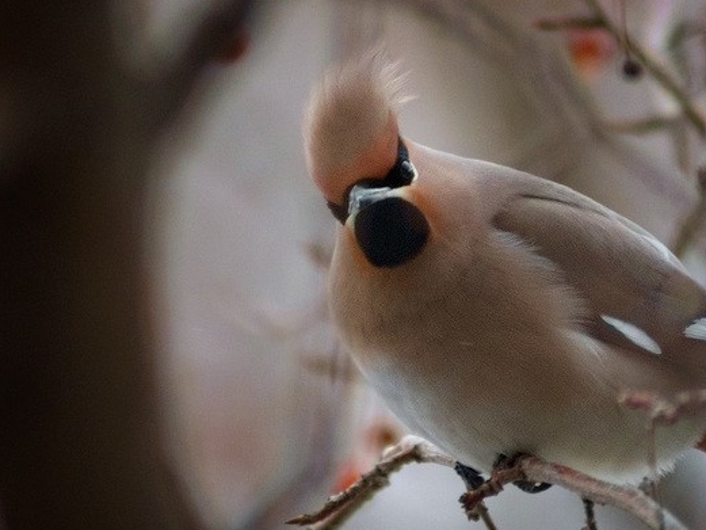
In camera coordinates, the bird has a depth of 21.6 inches.
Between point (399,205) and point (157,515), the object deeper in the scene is point (399,205).
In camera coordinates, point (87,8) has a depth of 13.6 inches.
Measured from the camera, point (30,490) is 13.0 inches away.
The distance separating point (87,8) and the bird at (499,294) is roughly 8.7 inches.
